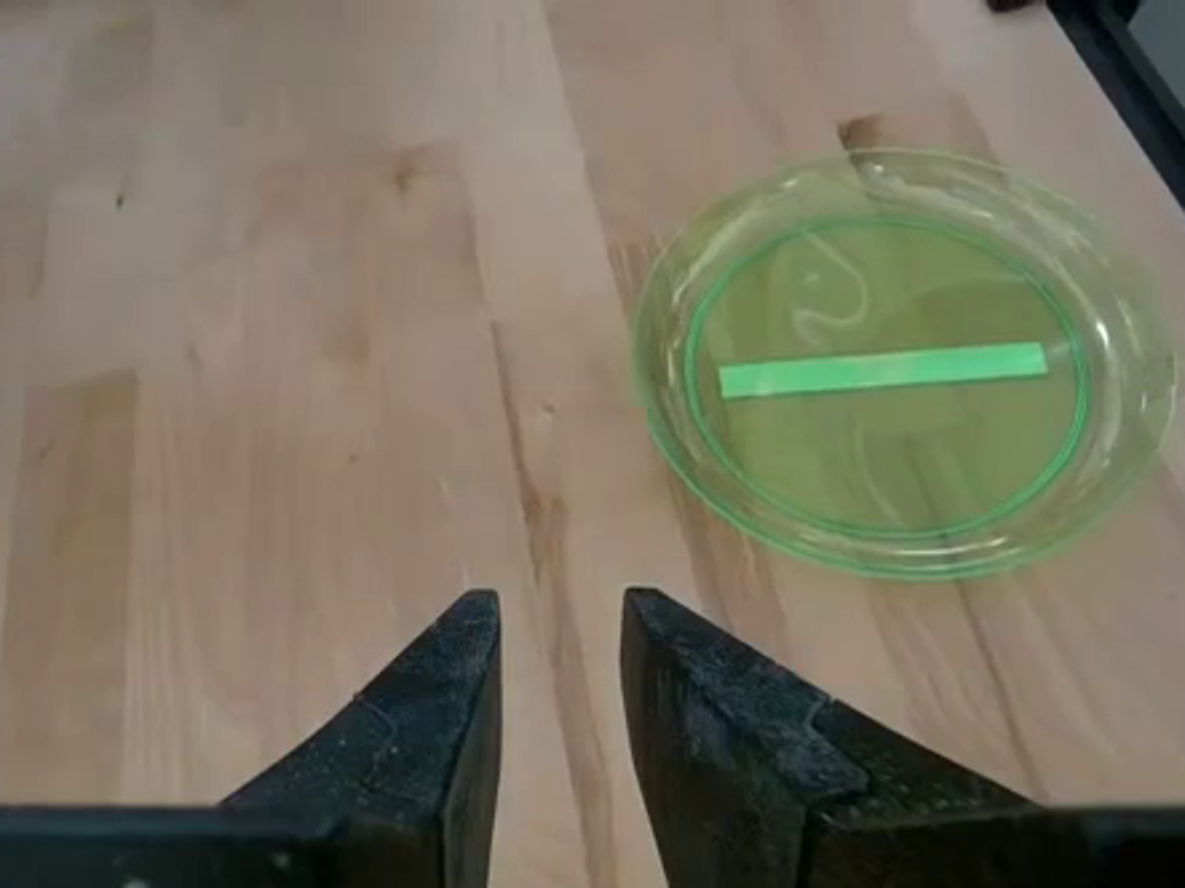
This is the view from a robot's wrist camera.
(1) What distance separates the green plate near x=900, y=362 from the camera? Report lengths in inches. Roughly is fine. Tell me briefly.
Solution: It's roughly 11 in from the lens.
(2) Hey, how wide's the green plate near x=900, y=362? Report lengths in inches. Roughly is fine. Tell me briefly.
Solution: 6 in or so.
